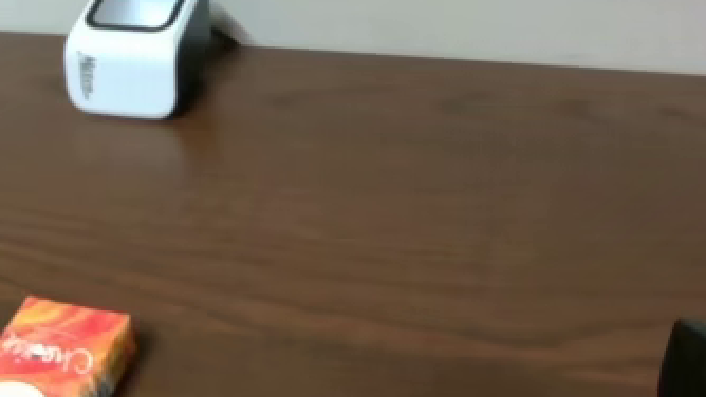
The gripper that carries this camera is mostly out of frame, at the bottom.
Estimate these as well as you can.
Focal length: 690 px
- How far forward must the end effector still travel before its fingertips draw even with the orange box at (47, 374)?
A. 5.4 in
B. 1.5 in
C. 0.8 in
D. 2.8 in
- A
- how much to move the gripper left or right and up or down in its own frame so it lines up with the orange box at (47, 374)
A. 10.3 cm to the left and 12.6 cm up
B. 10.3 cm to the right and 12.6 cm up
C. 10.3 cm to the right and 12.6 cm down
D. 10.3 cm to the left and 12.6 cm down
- D
